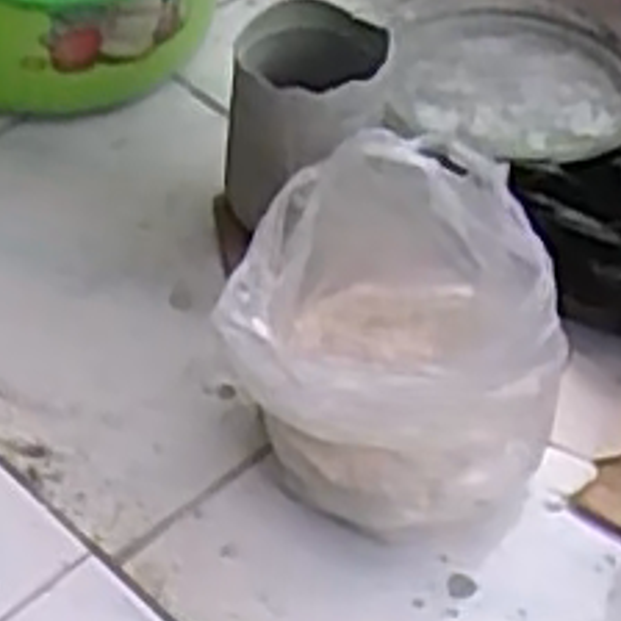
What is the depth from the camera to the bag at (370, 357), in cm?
78.3
